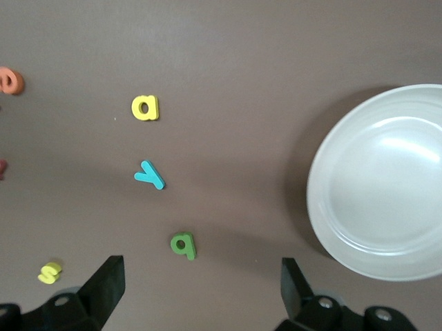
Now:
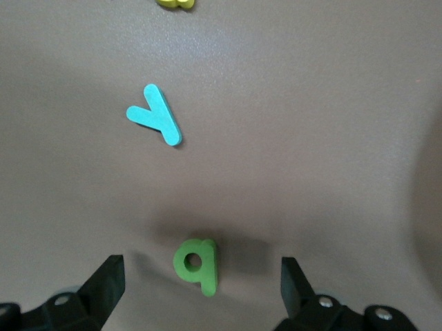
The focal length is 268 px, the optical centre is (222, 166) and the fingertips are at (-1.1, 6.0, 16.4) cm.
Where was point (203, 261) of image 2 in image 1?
[185, 244]
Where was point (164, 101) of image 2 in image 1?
[152, 168]
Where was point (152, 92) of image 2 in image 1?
[146, 164]
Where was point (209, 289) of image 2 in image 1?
[191, 257]
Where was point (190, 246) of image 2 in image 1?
[178, 236]
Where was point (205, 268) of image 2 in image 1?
[187, 247]
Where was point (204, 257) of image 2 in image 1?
[185, 241]
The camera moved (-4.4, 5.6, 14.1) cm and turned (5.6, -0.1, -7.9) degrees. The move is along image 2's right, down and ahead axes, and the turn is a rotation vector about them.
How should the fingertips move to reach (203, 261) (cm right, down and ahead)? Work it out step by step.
Match in image 1: (185, 244)
Lens distortion: small
Corrected for the turn = (185, 244) rotated by (-5.6, 0.1, 7.9) degrees = (172, 267)
Shift in x = 172 − 203 = -31 px
Pixels from centre = 172 − 222 = -50 px
Depth = (focal length × move right − pixels from centre × move ahead) ÷ shift = (268 × (-4.4) − (-50) × 14.1) ÷ (-31) = (-1179.2 − (-705)) ÷ (-31) = -474.2 ÷ (-31) = 15.3 cm
Right of the camera = (x − centre x) × depth ÷ focal length = (203 − 222) × 15.3 ÷ 268 = -1.1 cm
Down from the camera = (y − centre y) × depth ÷ focal length = (261 − 166) × 15.3 ÷ 268 = 5.4 cm
Offset = (right, down, depth) − fingertips = (-1.1, 5.4, 15.3) − (-1.1, 6.0, 16.4) = (0.0, -0.6, -1.1) cm
Between the fingers? yes
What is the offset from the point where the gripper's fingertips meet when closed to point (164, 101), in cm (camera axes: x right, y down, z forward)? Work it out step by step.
Match in image 1: (152, 168)
Lens distortion: small
Corrected for the turn = (152, 168) rotated by (-5.6, 0.1, 7.9) degrees = (151, 185)
Shift in y = 185 − 101 = 84 px
Pixels from centre = 185 − 166 = 19 px
Depth = (focal length × move down − pixels from centre × move ahead) ÷ shift = (268 × 5.6 − 19 × 14.1) ÷ 84 = (1500.8 − 267.9) ÷ 84 = 1232.9 ÷ 84 = 14.7 cm
Right of the camera = (x − centre x) × depth ÷ focal length = (164 − 222) × 14.7 ÷ 268 = -3.2 cm
Down from the camera = (y − centre y) × depth ÷ focal length = (101 − 166) × 14.7 ÷ 268 = -3.6 cm
Offset = (right, down, depth) − fingertips = (-3.2, -3.6, 14.7) − (-1.1, 6.0, 16.4) = (-2.1, -9.6, -1.7) cm
Between the fingers? no
